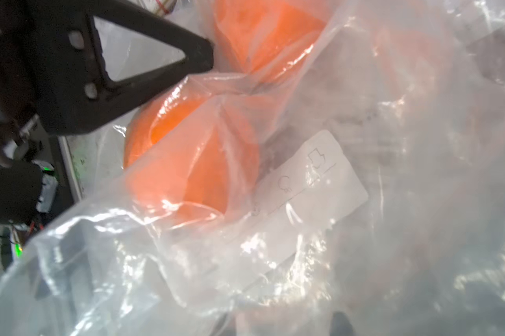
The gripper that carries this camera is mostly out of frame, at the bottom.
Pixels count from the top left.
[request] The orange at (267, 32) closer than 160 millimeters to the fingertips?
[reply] Yes.
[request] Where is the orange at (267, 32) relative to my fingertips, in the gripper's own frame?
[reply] Left by 10 millimeters / up by 89 millimeters / forward by 88 millimeters.
